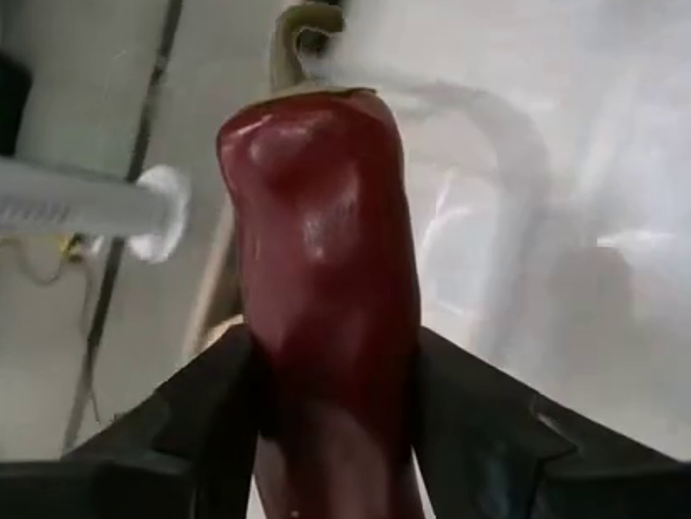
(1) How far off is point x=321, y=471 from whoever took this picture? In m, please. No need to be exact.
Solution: 0.09 metres
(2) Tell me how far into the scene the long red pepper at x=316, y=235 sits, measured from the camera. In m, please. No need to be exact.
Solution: 0.09 metres
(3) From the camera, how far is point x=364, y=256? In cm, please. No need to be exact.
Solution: 9 centimetres
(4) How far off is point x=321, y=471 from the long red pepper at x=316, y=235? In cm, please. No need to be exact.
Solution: 4 centimetres
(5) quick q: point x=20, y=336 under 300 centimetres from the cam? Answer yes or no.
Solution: Yes
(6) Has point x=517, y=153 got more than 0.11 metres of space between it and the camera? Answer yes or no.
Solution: Yes
